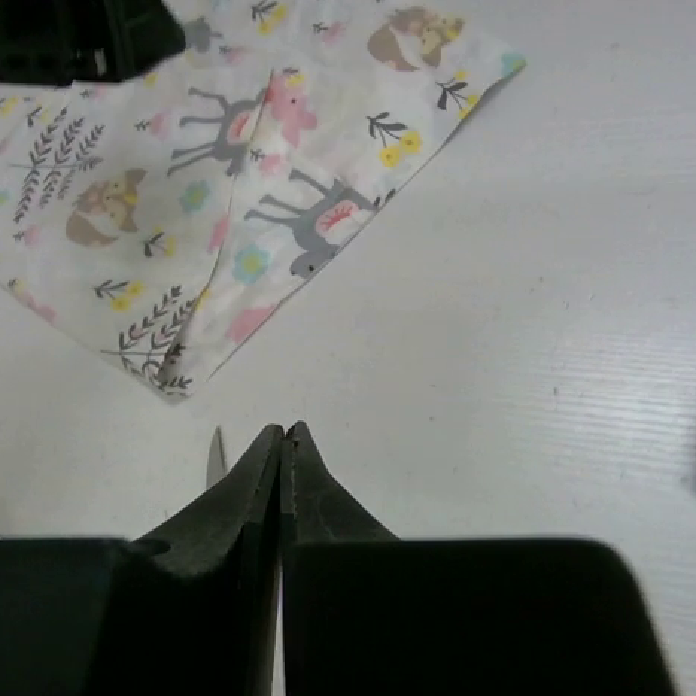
the cloth at pixel (152, 209) left or right of hand - left
forward reach from the jaw tips to the cloth at pixel (152, 209) - 277 mm
